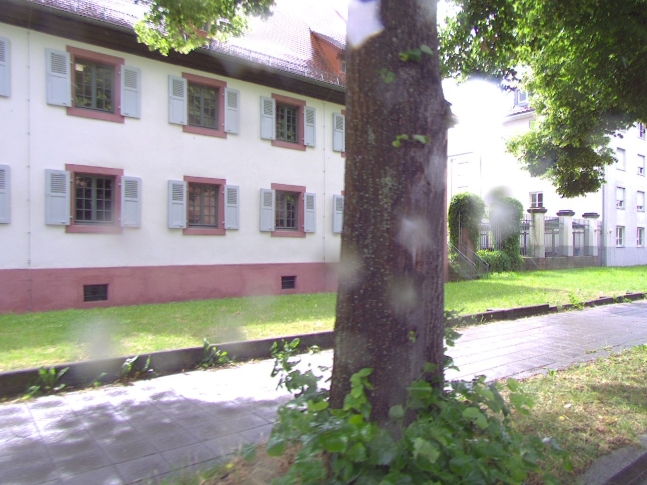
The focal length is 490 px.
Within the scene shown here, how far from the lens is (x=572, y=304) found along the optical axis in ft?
36.6

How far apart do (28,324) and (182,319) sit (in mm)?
2575

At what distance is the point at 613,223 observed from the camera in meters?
32.8

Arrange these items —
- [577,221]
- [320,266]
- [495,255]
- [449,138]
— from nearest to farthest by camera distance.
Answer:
[449,138], [320,266], [495,255], [577,221]

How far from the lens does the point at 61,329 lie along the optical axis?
27.1 feet

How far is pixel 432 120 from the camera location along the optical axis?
2751 millimetres

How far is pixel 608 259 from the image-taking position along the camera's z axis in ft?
107

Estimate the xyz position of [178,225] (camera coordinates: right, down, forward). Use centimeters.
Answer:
(-427, -46, 1481)

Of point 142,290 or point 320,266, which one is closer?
point 142,290

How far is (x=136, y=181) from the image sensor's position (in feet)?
46.2

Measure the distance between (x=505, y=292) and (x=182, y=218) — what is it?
390 inches

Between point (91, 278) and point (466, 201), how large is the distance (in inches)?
644

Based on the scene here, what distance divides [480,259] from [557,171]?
29.0 ft

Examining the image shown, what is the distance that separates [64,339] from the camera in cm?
724

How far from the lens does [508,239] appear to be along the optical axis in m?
25.2

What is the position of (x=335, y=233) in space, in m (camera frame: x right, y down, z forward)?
(0.47, -0.30, 18.42)

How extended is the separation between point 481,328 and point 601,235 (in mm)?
29731

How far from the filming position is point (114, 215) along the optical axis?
1392cm

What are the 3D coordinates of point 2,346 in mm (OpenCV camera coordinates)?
(-4272, 1347, 6770)

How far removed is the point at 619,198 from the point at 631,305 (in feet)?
85.4

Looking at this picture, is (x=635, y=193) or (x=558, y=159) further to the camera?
(x=635, y=193)

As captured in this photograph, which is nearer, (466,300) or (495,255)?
(466,300)

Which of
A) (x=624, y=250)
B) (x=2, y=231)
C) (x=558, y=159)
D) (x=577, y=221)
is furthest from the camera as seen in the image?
(x=624, y=250)
